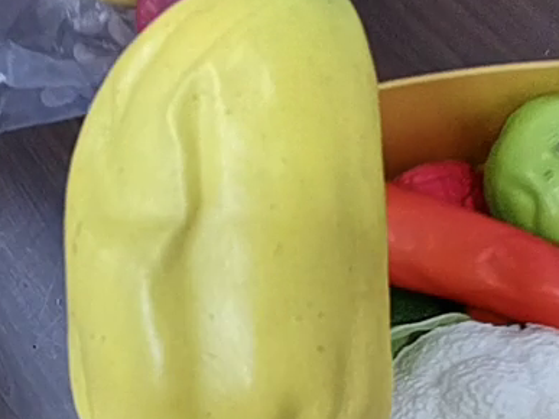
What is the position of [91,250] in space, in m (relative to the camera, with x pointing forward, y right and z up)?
(0.063, -0.025, -0.005)

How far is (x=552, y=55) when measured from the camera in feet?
1.017

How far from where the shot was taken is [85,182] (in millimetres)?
66

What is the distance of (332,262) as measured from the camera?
0.062m

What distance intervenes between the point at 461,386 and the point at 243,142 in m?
0.130

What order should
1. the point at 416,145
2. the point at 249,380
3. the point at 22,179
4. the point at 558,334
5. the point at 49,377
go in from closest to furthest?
1. the point at 249,380
2. the point at 558,334
3. the point at 416,145
4. the point at 49,377
5. the point at 22,179

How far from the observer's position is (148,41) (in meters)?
0.064

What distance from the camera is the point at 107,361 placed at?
0.061 m

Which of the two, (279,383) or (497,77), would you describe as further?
(497,77)

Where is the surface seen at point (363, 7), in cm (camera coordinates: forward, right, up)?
(32.6, 6.1, 14.3)

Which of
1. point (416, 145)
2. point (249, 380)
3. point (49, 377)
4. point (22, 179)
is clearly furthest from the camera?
point (22, 179)

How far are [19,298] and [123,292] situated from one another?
0.916ft

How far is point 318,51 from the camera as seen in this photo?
6.4cm

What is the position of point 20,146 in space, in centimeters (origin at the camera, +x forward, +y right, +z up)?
(31.8, -18.5, 4.8)

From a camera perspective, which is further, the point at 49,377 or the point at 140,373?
the point at 49,377

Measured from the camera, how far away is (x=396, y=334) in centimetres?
17.5

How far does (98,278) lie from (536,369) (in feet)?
0.476

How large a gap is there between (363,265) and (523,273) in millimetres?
127

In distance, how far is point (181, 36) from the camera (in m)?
0.061

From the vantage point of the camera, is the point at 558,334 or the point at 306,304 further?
the point at 558,334

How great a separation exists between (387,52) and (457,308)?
193 mm

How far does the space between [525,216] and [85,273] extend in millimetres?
175

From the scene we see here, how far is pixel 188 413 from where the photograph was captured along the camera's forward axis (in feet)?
0.194
